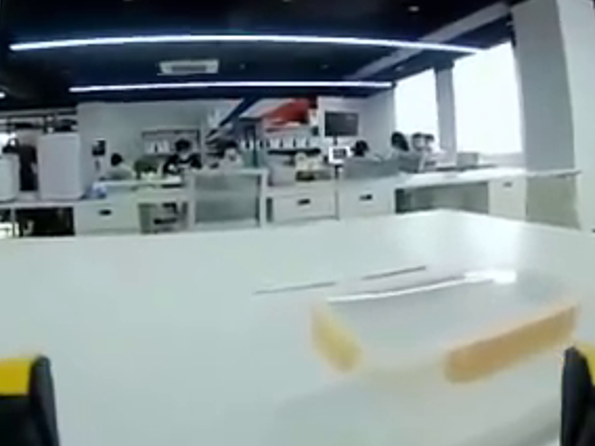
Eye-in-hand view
Of the wide white tabletop at (145,346) and the spot at (24,298), which one is farther from the camera? the spot at (24,298)
Find the distance between the spot at (560,185) and the camera. In m, please. 3.75 m
depth from camera for the spot at (585,183)
In m, please. 3.88 m
How far off is the spot at (269,116) from whoever took this picture in m? 5.75 m
Identify the one closer to the camera: the spot at (53,296) or the spot at (262,145). the spot at (53,296)
